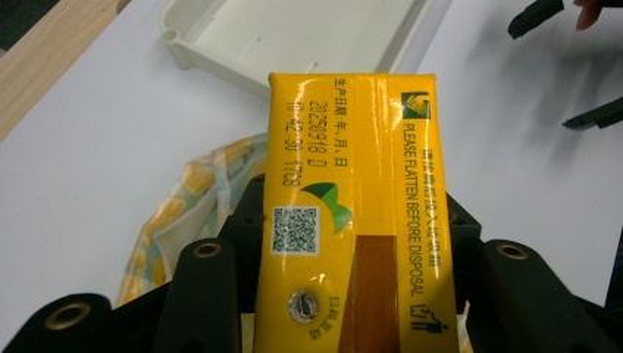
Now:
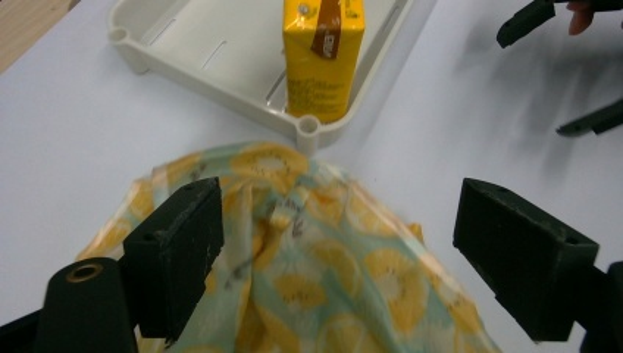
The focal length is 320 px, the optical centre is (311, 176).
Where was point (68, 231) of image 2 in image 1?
[131, 205]
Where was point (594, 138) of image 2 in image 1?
[598, 132]
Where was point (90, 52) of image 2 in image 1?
[141, 48]
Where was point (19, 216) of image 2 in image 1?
[91, 192]
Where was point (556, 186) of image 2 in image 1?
[560, 170]
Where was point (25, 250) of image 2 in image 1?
[98, 220]
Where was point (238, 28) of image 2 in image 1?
[271, 26]
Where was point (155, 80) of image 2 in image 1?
[198, 74]
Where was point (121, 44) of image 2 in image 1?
[172, 44]
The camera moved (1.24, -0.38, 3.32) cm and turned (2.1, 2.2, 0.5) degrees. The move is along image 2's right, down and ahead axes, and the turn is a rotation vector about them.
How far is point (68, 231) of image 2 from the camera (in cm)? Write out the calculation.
Match in image 1: (131, 205)
Lens distortion: small
With the camera's turn undone = (131, 205) rotated by (-2.1, -2.2, -0.5) degrees = (114, 219)
Parallax in x = 114 − 68 = 46 px
Pixels from centre = 114 − 311 = -197 px
Depth = (focal length × move right − pixels from centre × move ahead) / parallax = (320 × 1.24 − (-197) × 3.32) / 46 = (396.8 − (-654.04)) / 46 = 1050.84 / 46 = 22.8 cm
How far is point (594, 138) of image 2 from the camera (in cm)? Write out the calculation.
Match in image 1: (598, 132)
Lens distortion: small
With the camera's turn undone = (598, 132) rotated by (-2.1, -2.2, -0.5) degrees = (575, 143)
Parallax in x = 575 − 594 = -19 px
Pixels from centre = 575 − 311 = 264 px
Depth = (focal length × move right − pixels from centre × move ahead) / parallax = (320 × 1.24 − 264 × 3.32) / (-19) = (396.8 − 876.48) / (-19) = -479.68 / (-19) = 25.2 cm
